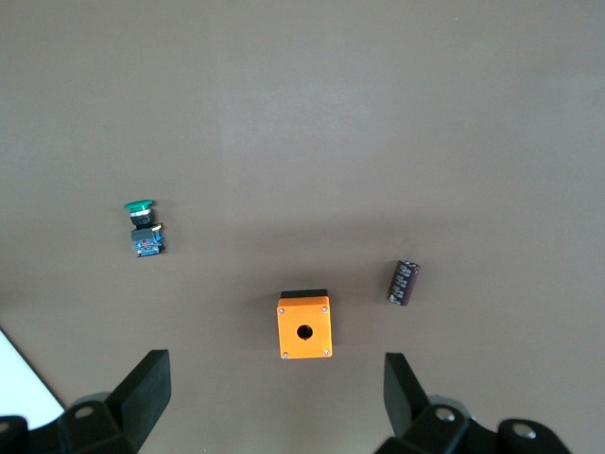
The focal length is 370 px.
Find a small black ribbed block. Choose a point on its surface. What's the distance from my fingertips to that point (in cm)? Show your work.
Where the fingertips would meet: pixel (280, 361), depth: about 16.4 cm
Small black ribbed block: pixel (404, 283), depth: about 52.1 cm
Ahead = object depth - fingertip depth = 52.1 - 16.4 = 35.7 cm
Right of the fingertips: about 15.2 cm
Down from the fingertips: about 1.8 cm
Straight-line distance = sqrt(ahead^2 + right^2 + down^2) = sqrt(35.7^2 + 15.2^2 + 1.8^2) = 38.8 cm
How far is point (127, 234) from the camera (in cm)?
54.8
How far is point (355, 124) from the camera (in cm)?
50.8
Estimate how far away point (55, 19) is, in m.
0.492
